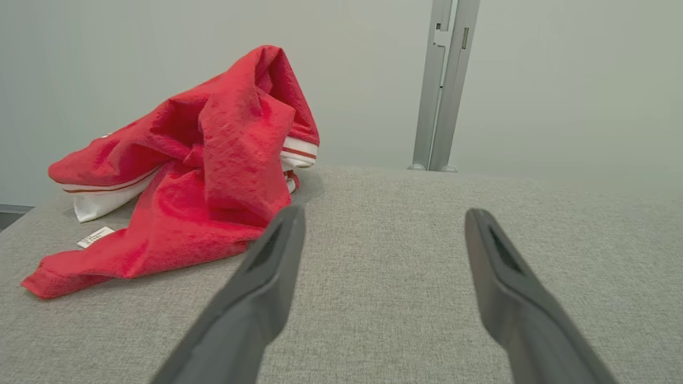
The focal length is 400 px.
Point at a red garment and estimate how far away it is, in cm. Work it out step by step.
Position in the image: (212, 134)
Edge pixels: (128, 124), (206, 261)
Apparent span = √((206 - 128)² + (261 - 124)²) = 158 px
Actual span ≈ 11.9 cm
Depth = focal length × actual span / apparent span = 400 × 11.9 / 158 = 30.1 cm
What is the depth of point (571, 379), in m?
0.061
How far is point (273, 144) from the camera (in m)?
0.300
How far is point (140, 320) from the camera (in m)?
0.248
